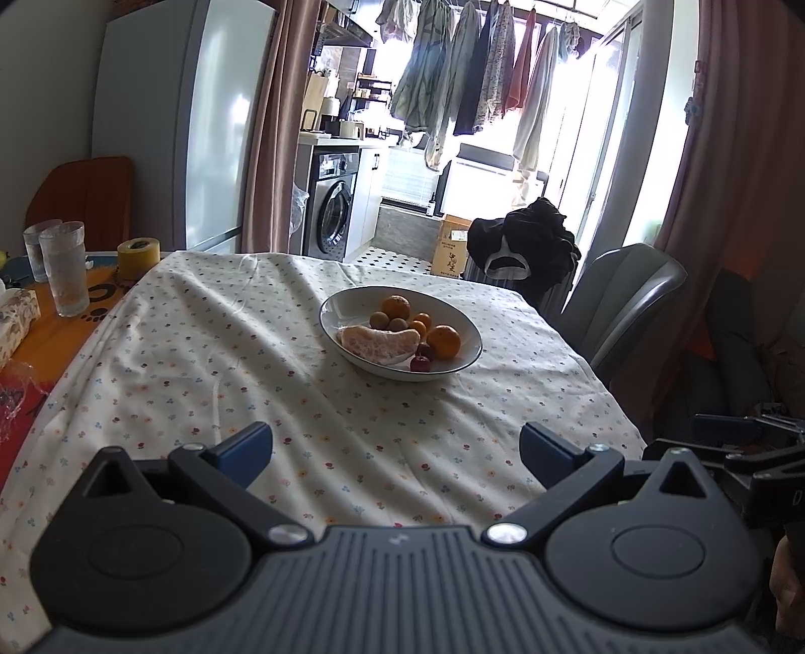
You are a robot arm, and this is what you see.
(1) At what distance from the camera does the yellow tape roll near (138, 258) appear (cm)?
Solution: 49.8 cm
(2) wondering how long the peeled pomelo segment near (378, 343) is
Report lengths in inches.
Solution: 3.5 in
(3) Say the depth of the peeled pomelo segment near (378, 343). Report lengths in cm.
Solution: 42.5 cm
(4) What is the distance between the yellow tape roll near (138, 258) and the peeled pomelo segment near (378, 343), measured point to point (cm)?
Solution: 43.2 cm
